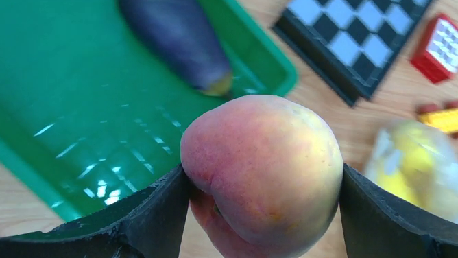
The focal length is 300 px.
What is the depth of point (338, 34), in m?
0.376
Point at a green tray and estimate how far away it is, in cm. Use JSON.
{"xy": [35, 106], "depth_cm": 27.5}
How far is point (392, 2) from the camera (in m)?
0.421
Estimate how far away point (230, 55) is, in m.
0.351
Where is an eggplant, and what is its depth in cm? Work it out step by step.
Location: (172, 27)
Opposite edges: (152, 52), (204, 13)
Span in pixels = √((204 − 152)² + (52 − 13)²) = 65 px
Real span ≈ 6.2 cm
Depth = focal length × real span / span in pixels = 300 × 6.2 / 65 = 28.6 cm
